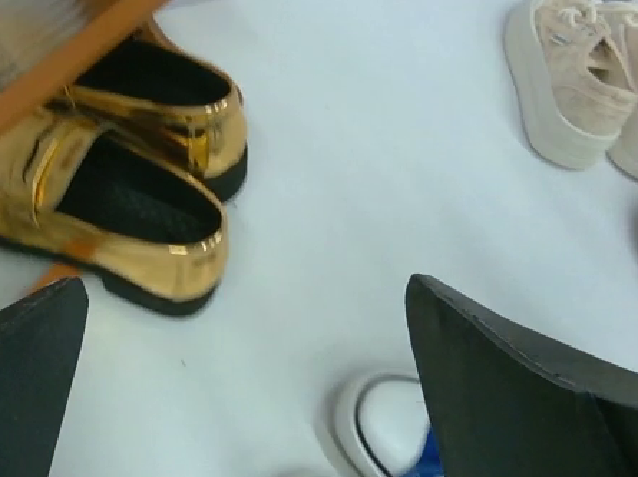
(1) Along the approach direction, how far must the gripper still advance to reach the loafer seen at (65, 189)? I need it in centimetres. Reply in plain English.
Solution: Something like 18.1 centimeters.
(2) Give the horizontal offset in the image from the fingertips to the loafer seen at (65, 189). I need it in centimetres. Reply in plain English.
Solution: Just about 12.3 centimeters to the left.
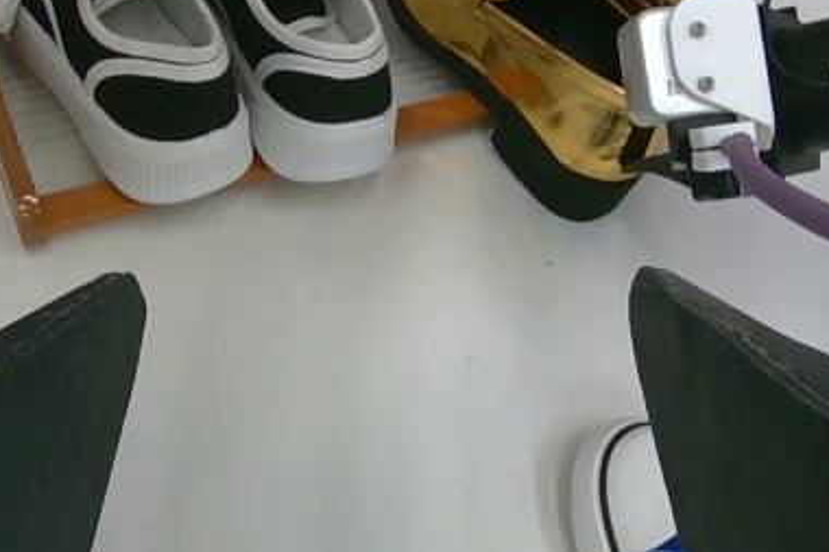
(3) Along the approach direction, how far must the gripper still advance to reach the sneaker seen at (116, 29)? I need it in centimetres. Reply in plain English.
Solution: Something like 24.6 centimeters.
(4) Give the horizontal offset in the image from the fingertips to the sneaker seen at (116, 29). I need it in centimetres. Reply in plain English.
Solution: Just about 13.2 centimeters to the left.
